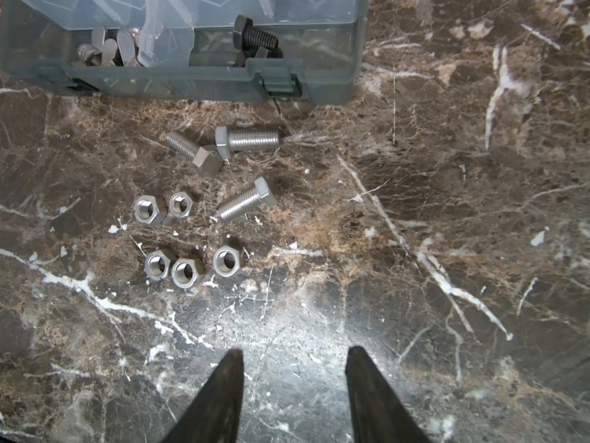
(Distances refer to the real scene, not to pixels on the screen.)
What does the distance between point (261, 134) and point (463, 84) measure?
0.510ft

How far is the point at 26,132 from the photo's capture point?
0.263 metres

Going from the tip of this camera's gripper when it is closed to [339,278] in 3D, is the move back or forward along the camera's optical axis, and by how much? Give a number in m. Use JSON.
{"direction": "forward", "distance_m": 0.103}

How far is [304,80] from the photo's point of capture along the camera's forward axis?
160 mm

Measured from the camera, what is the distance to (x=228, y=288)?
0.217m

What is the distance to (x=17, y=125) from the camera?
26.5 cm

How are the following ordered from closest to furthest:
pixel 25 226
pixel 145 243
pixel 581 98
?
pixel 581 98
pixel 145 243
pixel 25 226

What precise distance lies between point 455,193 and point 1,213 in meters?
0.443

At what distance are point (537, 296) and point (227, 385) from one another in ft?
0.699

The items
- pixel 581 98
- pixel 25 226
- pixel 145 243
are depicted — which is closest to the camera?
pixel 581 98

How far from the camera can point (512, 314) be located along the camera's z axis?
6.93 inches

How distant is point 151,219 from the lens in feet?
0.715

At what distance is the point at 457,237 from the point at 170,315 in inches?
9.69

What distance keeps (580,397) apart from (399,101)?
22.7 cm

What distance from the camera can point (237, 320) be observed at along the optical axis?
215 mm

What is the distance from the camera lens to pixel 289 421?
20.5cm

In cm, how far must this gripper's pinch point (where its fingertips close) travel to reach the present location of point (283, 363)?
12.6

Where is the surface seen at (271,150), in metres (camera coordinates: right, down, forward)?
(-0.019, -0.057, 0.211)

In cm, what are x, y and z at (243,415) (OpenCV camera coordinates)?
(-4.3, 15.3, 21.2)

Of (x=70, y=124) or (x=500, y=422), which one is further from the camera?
(x=70, y=124)

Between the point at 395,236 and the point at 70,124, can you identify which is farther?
the point at 70,124

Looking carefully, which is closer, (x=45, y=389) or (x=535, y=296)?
(x=535, y=296)

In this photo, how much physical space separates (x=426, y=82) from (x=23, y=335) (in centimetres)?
44.1

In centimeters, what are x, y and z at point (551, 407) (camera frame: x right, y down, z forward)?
(17.6, 11.9, 17.1)

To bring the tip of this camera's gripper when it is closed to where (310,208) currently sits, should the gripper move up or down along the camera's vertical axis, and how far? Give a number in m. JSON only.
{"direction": "up", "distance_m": 0.060}

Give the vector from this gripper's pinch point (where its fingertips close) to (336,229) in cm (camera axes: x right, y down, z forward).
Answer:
(3.3, -4.4, 10.5)

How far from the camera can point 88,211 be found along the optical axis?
0.808 feet
